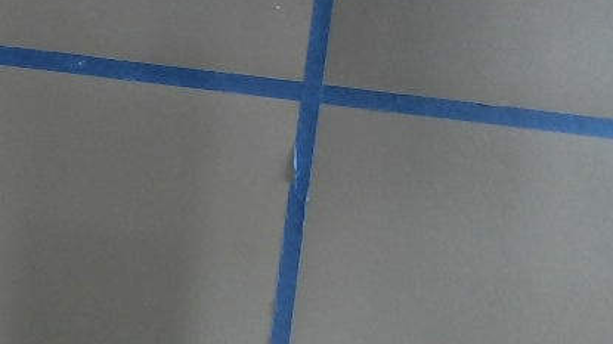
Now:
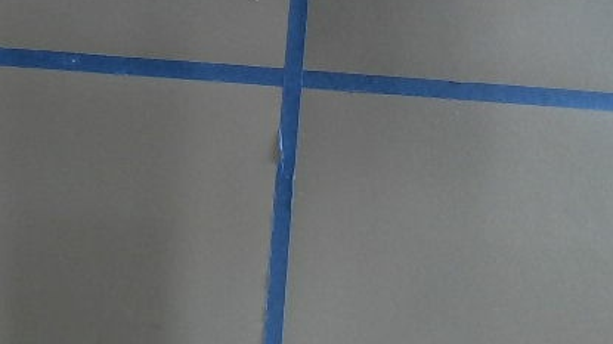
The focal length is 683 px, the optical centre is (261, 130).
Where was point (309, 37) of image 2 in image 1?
[331, 50]
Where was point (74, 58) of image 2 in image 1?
[81, 60]
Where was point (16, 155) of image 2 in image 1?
[16, 161]
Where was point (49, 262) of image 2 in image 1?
[44, 275]
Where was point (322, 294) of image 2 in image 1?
[332, 325]
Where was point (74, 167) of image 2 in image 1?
[76, 176]
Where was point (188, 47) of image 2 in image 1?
[202, 55]
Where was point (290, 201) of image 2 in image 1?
[302, 224]
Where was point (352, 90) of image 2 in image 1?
[374, 109]
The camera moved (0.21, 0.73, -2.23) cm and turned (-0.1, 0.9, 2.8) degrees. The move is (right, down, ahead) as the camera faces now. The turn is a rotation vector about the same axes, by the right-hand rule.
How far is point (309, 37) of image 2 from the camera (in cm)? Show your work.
Match in image 1: (331, 50)
Lens distortion: small
With the camera's turn undone = (331, 50) rotated by (0.1, -0.9, -2.8) degrees = (316, 46)
Parallax in y = 46 - 37 = 9 px, too small to triangulate
Depth ~ 37.1 cm
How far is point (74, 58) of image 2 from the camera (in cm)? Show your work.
Match in image 1: (81, 60)
Lens distortion: small
With the camera's turn undone = (81, 60) rotated by (0.1, -0.9, -2.8) degrees = (66, 68)
Parallax in y = 68 - 58 = 10 px
Pixels from centre = 68 - 130 = -62 px
Depth = (focal length * move down - pixels from centre * move ahead) / parallax = (683 * 0.73 - (-62) * (-2.23)) / 10 = (498.59 - 138.26) / 10 = 360.33 / 10 = 36.0 cm
